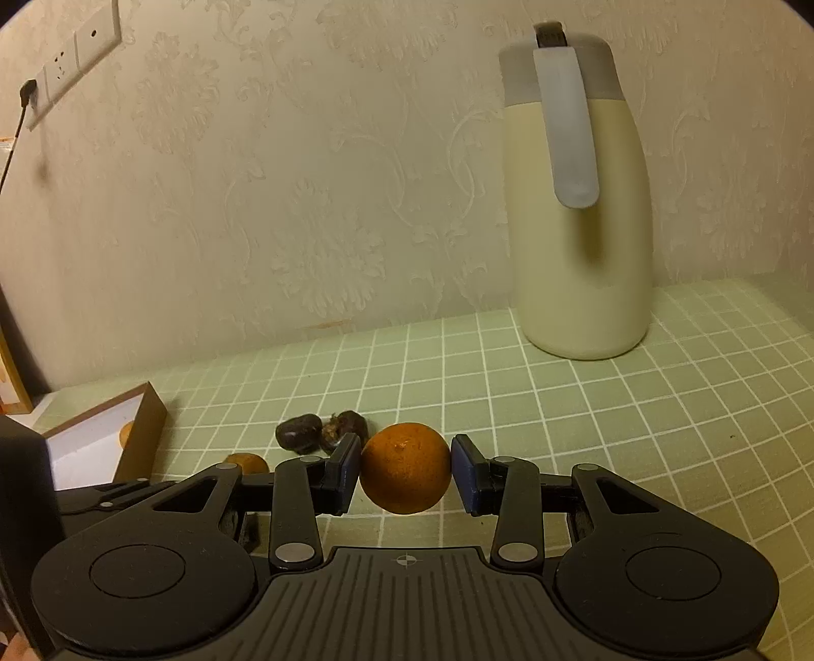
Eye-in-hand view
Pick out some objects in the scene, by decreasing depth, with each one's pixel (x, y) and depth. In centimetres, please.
- cardboard box: [118, 439], 36.1 cm
- dark brown date: [301, 434], 28.2 cm
- dark brown date: [333, 430], 27.6 cm
- cream thermos jug: [578, 202], 19.7 cm

